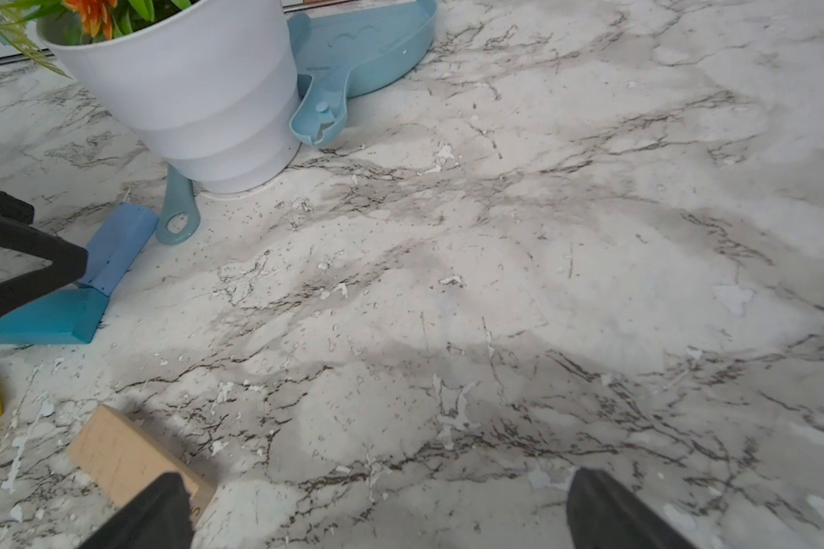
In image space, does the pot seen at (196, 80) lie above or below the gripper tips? above
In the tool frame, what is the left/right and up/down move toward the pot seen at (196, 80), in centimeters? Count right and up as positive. (-9.1, 7.4)
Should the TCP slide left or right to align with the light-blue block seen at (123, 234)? left
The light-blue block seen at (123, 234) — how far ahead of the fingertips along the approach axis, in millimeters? 185
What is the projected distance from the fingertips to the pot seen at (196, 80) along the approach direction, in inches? 6.3
